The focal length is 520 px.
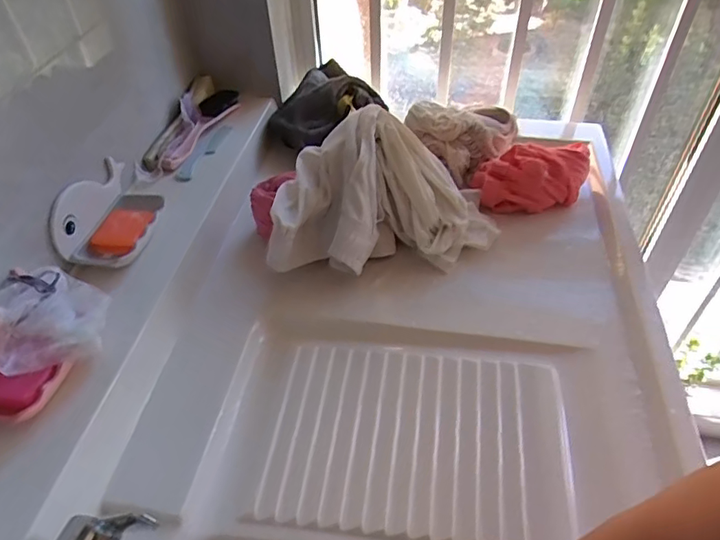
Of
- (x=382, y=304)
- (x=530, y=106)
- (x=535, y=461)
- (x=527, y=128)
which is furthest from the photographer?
(x=530, y=106)

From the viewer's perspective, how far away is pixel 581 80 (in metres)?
0.91

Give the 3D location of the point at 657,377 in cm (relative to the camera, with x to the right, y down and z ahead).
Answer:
(30.8, 11.1, 53.9)

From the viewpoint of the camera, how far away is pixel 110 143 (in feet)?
2.38

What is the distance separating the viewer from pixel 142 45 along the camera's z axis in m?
0.75

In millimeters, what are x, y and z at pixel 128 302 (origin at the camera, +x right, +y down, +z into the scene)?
(-269, 38, 606)

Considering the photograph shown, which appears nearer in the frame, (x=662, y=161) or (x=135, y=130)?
(x=135, y=130)

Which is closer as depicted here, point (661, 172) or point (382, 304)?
point (382, 304)

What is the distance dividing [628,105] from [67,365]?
3.226 feet

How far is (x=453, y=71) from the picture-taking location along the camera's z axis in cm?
105.6

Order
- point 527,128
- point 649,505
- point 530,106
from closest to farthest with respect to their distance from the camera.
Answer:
point 649,505 → point 527,128 → point 530,106

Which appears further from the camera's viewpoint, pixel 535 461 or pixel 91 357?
pixel 535 461

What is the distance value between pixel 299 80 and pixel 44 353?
695 mm

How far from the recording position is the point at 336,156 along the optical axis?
61.1 centimetres

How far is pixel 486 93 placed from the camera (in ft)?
3.56

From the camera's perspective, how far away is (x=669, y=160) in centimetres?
104.1

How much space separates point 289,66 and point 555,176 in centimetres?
53.5

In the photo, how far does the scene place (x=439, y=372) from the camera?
58.4 centimetres

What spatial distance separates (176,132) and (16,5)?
0.39 meters

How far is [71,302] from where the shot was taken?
0.54 metres

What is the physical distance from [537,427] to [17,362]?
20.98 inches

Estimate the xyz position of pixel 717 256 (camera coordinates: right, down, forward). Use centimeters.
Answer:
(82.2, -3.1, 120.0)

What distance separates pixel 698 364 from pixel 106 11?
4.768 feet
